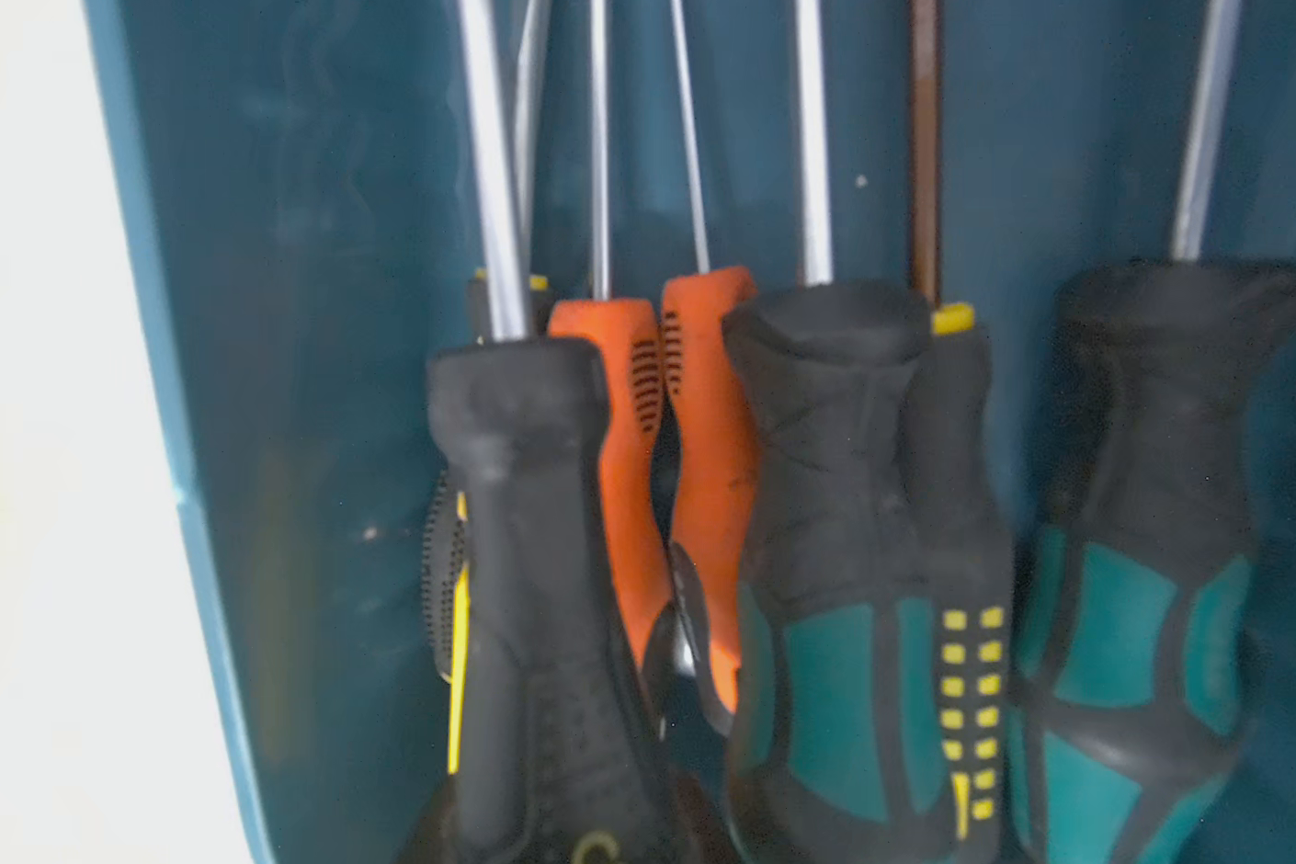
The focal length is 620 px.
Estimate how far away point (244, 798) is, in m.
0.090
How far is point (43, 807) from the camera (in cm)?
26.3
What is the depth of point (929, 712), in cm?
8.3
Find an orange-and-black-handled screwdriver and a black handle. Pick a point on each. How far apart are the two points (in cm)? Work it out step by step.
Orange-and-black-handled screwdriver: at (720, 444), depth ≈ 10.2 cm
Black handle: at (964, 540), depth ≈ 9.5 cm
Offset across the image ≈ 3.8 cm
Depth offset = 10.2 - 9.5 = 0.7 cm
Straight-line distance = √(offset across the image² + depth offset²) = √(3.8² + 0.7²) = 3.9 cm
